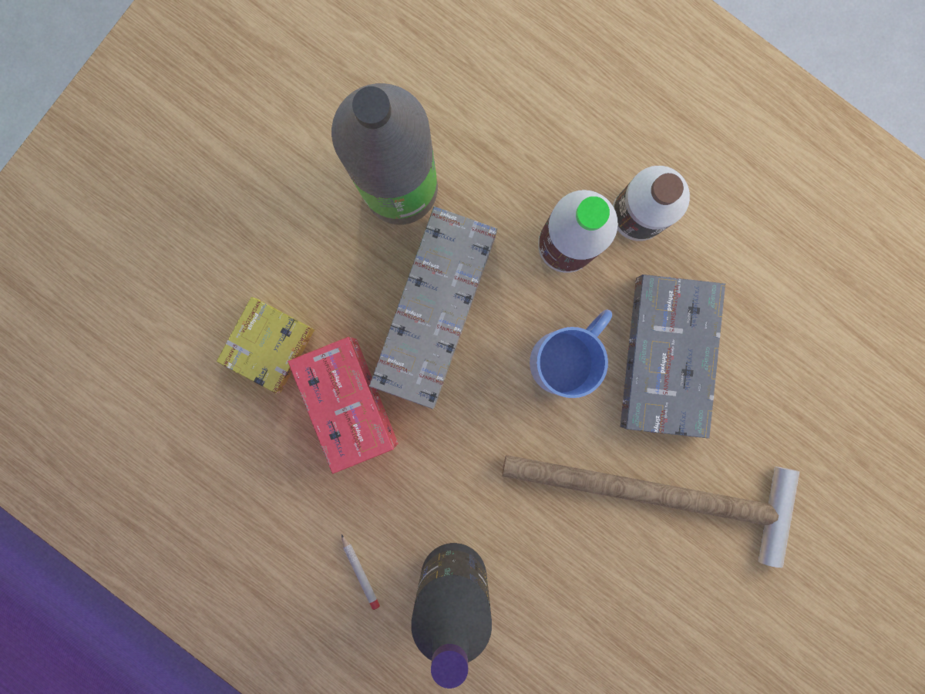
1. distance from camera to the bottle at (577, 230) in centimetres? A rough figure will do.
81
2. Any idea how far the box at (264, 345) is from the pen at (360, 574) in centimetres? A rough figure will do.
28
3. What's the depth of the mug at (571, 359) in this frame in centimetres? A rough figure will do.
98
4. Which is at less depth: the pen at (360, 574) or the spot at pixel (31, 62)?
pen at (360, 574)
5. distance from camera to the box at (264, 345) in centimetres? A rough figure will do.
95
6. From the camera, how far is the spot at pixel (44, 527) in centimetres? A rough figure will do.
98
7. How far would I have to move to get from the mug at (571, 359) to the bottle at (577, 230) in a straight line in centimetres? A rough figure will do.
21
